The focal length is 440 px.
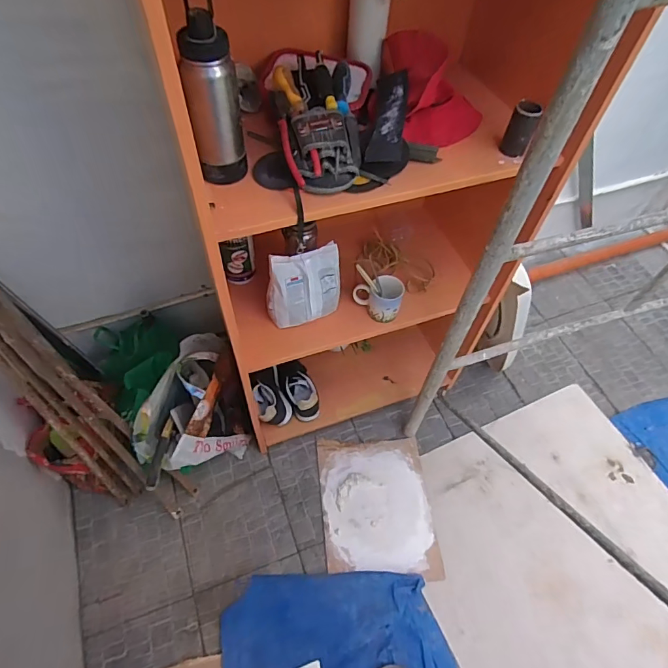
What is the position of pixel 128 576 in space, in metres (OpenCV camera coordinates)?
(-0.568, 0.671, 1.223)

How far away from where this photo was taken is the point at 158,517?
4.273ft

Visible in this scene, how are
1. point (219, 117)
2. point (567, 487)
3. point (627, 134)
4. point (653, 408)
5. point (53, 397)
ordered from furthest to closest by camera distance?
point (627, 134) > point (653, 408) > point (567, 487) > point (53, 397) > point (219, 117)

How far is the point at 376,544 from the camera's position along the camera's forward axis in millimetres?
1277

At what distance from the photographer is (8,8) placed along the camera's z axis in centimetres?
98.0

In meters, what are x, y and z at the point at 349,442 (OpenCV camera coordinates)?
(0.051, 0.360, 1.463)

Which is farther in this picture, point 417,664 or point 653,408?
point 653,408

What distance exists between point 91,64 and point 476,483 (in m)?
1.63

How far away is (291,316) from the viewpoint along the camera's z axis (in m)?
1.06

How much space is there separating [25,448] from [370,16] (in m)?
1.29

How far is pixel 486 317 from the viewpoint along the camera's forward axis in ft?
4.14

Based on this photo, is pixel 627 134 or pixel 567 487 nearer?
pixel 567 487

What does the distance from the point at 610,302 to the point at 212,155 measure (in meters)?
1.78

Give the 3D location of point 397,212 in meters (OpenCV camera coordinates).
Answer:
(0.179, -0.343, 1.244)

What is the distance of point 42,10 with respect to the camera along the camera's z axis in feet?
3.37

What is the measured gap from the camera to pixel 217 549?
1.26 meters

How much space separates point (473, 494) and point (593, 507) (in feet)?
1.21

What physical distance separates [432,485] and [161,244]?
1185 mm

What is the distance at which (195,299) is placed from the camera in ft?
4.94

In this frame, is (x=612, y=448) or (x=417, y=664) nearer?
(x=417, y=664)

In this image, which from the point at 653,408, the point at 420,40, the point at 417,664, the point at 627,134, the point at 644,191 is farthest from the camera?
the point at 644,191

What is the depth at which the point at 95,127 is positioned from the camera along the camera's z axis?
1220 mm

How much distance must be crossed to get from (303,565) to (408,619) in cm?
31.4
